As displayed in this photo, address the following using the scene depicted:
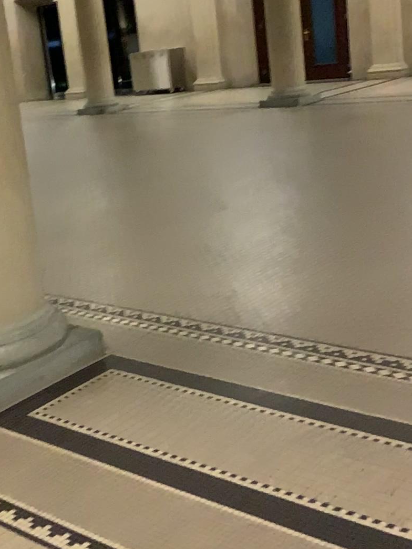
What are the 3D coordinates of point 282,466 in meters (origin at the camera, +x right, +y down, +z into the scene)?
(0.24, 0.60, 2.74)

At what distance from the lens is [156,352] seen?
380 centimetres

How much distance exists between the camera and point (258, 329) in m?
3.93

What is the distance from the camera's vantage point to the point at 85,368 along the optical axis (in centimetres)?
367

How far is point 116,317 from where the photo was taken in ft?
14.0

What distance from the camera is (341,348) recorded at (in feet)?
11.9

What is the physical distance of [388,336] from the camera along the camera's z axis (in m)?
3.72

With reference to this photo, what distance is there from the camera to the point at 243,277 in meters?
4.67

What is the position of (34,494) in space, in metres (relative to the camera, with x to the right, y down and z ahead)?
(-0.54, 0.69, 2.70)

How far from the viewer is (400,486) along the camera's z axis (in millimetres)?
2581

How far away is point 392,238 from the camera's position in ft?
16.6
